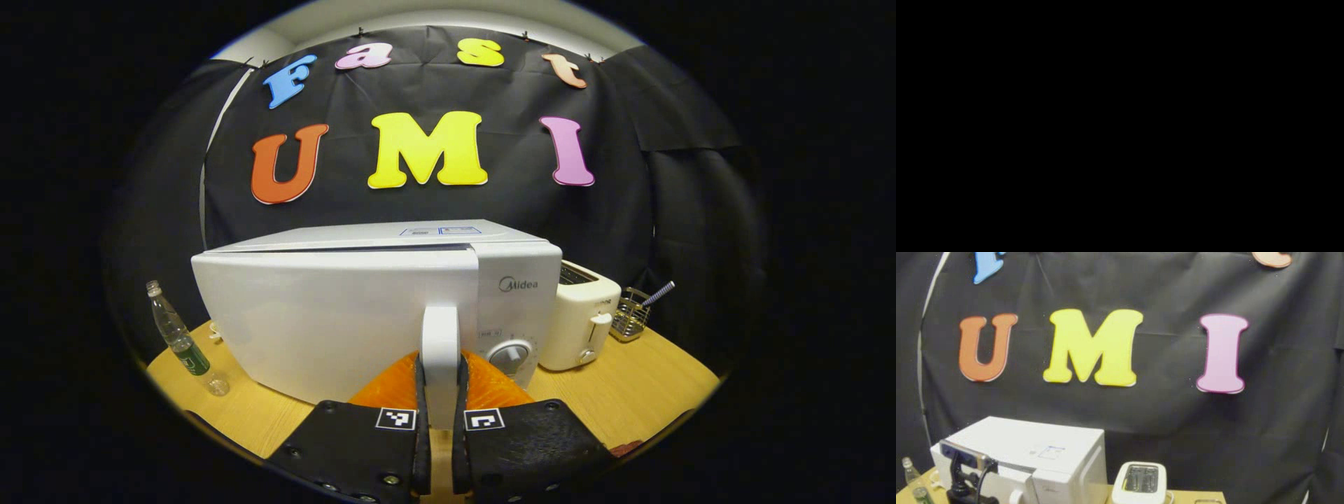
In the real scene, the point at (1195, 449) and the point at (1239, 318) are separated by 57.7cm, point to point.
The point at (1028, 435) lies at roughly 68.2cm from the camera.
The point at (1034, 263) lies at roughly 97.2cm from the camera.
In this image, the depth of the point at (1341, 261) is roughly 64.7cm.
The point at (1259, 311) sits 78.6cm from the camera.
